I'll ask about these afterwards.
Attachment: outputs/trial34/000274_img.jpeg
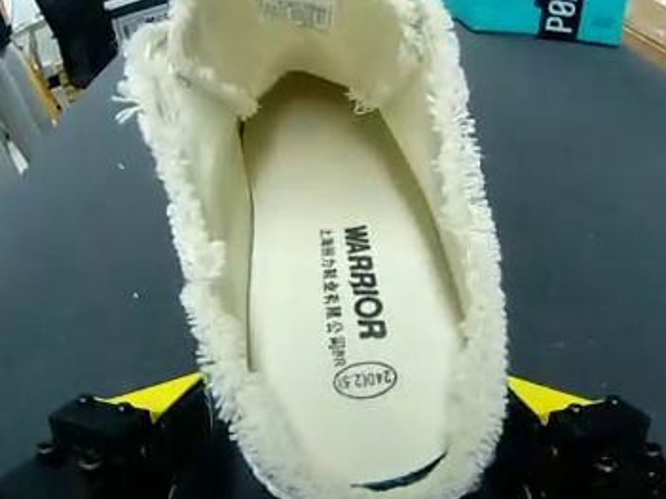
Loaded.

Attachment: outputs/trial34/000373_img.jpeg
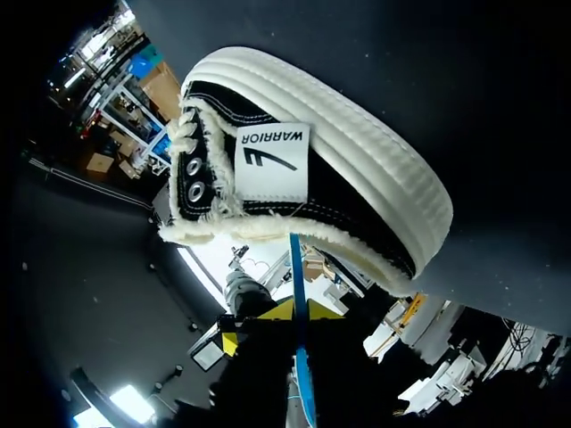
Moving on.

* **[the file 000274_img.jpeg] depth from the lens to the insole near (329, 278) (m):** 0.123
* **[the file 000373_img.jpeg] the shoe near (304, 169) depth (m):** 0.074
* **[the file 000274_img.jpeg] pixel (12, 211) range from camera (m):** 0.220
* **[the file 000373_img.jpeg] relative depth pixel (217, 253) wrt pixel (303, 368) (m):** 3.250
